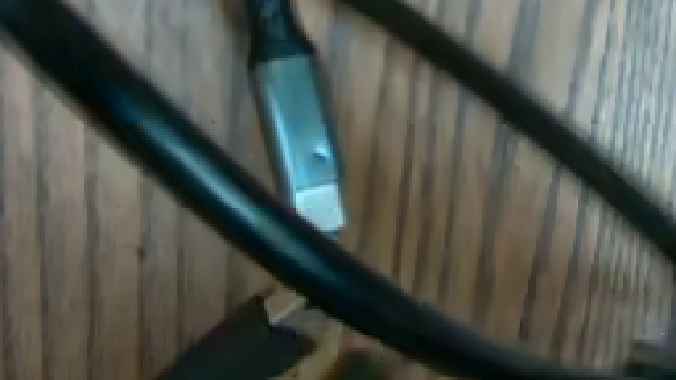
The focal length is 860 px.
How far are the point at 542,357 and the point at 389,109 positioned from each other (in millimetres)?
51

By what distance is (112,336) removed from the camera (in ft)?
0.508

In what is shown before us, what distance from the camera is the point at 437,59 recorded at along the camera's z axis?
142 millimetres

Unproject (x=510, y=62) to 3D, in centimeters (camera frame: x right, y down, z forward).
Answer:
(2.9, -2.1, 14.1)

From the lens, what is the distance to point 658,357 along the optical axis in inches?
5.88

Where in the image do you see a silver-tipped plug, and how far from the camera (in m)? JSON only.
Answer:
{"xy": [297, 135], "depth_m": 0.138}

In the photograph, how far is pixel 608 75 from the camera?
0.460 ft

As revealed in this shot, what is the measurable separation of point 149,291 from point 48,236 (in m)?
0.018

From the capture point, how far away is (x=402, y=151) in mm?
145

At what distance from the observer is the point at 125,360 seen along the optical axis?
0.156 metres

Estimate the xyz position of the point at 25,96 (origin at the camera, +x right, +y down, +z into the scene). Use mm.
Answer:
(-49, -16, 148)

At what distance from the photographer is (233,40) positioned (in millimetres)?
144

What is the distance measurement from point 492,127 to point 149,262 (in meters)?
0.061

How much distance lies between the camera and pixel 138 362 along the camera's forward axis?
156 millimetres

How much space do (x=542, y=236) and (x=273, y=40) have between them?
56 mm
